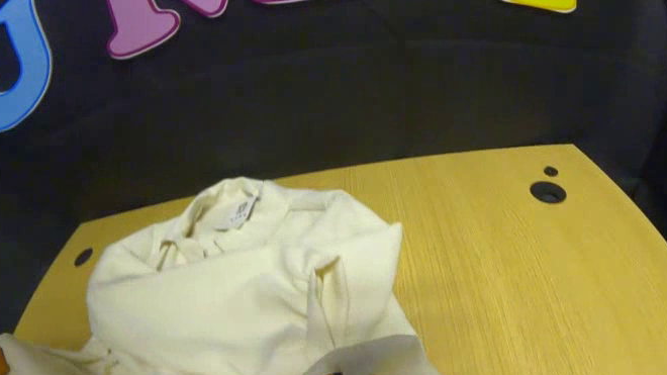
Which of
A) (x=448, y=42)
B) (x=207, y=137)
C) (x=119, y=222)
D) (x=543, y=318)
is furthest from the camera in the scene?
(x=119, y=222)

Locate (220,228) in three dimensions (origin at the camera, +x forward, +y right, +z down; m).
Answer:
(0.472, -0.173, 0.067)

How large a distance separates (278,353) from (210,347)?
0.07 meters

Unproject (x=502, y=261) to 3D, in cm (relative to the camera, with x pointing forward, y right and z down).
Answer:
(31.8, 19.0, 8.7)

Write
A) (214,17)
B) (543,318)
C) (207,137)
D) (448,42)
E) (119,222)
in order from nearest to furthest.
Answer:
(543,318), (214,17), (448,42), (207,137), (119,222)

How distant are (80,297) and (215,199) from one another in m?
0.33

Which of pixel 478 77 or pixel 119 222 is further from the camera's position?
pixel 119 222

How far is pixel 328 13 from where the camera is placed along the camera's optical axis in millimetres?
358

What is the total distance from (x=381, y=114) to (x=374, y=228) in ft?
0.70

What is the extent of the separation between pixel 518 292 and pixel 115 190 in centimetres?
71.2

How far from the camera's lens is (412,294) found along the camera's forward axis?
30.6cm

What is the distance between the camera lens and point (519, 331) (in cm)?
23.7

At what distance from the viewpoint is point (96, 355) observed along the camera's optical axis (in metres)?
0.28

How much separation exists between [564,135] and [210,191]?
25.96 inches

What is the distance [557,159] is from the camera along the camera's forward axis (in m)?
0.48

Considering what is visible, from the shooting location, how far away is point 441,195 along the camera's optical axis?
0.45 metres

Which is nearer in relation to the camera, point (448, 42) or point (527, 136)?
point (448, 42)

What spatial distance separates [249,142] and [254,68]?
0.471 feet

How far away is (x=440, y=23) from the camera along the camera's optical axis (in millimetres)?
369

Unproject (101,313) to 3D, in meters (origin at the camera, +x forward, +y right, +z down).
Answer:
(0.286, -0.281, 0.154)

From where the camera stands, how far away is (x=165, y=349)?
25.5 cm

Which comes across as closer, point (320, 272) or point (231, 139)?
point (320, 272)

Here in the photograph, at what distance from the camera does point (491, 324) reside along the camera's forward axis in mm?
252
